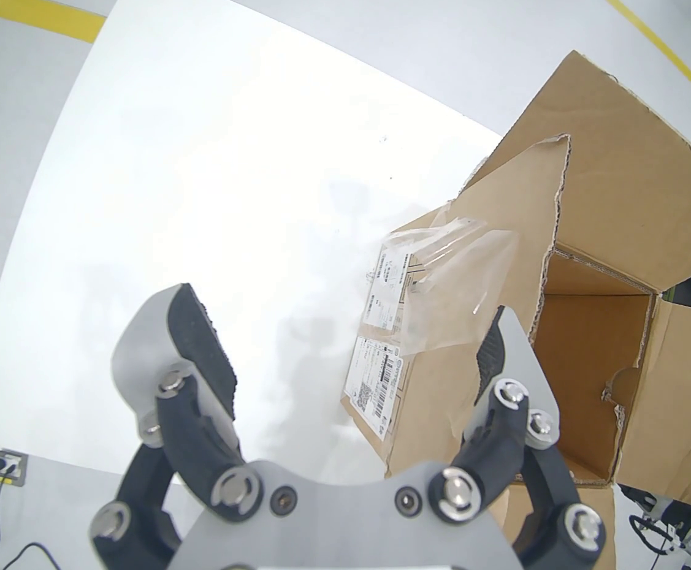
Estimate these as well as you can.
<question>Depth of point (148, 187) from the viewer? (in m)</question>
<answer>0.333m</answer>
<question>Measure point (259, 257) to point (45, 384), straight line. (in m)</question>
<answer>0.278m</answer>
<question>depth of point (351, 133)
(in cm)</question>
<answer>39.7cm</answer>
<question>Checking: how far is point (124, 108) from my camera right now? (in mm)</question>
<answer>326mm</answer>
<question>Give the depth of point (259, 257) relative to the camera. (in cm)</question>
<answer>36.4cm</answer>
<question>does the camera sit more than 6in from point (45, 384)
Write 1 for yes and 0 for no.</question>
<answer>1</answer>
